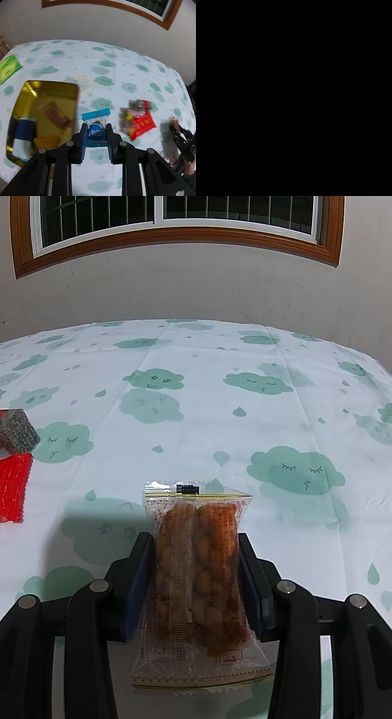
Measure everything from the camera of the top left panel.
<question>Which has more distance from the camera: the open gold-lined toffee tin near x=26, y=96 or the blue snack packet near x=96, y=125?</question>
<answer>the open gold-lined toffee tin</answer>
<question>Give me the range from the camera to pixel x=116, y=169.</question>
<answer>18.8 cm</answer>
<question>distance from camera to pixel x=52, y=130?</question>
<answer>21.6 cm</answer>
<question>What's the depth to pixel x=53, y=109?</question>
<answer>24.4 cm</answer>
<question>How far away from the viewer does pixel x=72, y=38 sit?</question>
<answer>97.1 cm</answer>
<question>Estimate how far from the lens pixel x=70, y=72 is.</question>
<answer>31.9 cm</answer>
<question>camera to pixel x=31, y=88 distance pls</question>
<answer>24.5 cm</answer>
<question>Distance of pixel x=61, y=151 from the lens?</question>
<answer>6.2 cm</answer>
